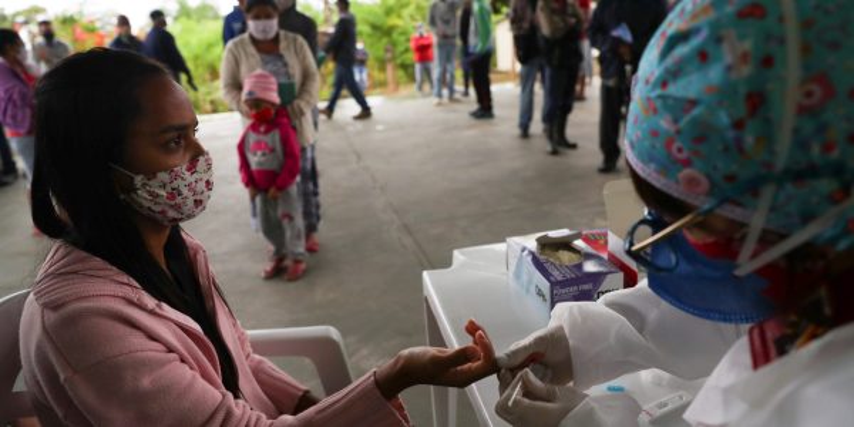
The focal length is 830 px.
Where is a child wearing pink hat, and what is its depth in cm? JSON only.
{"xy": [273, 175], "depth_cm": 327.9}
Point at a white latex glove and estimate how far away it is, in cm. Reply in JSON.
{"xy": [541, 355], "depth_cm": 131.1}
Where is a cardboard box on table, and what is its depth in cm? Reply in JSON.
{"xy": [572, 275], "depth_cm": 147.1}
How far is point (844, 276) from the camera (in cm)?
93.3
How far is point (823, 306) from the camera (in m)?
0.945
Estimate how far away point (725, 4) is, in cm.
90.6
